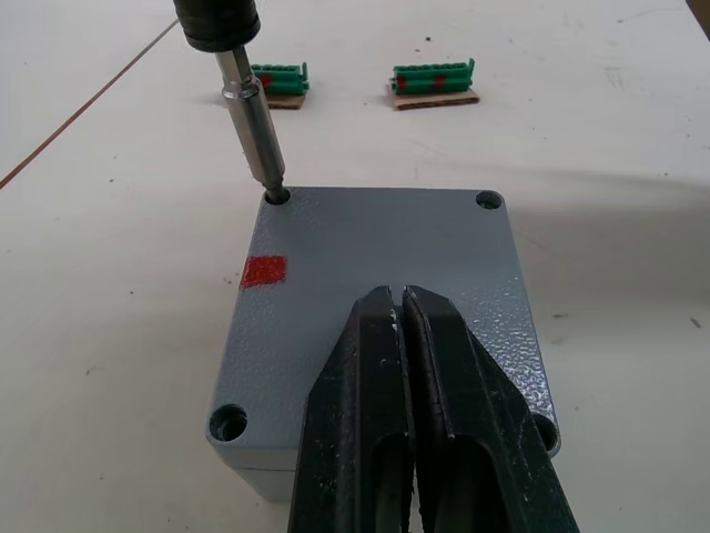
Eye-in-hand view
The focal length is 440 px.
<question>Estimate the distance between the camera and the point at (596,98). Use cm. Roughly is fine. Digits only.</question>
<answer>27</answer>
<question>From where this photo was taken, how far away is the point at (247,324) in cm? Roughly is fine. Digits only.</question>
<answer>10</answer>
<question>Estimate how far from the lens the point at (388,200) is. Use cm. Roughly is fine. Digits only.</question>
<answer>13</answer>
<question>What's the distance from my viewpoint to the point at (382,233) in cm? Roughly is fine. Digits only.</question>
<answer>12</answer>
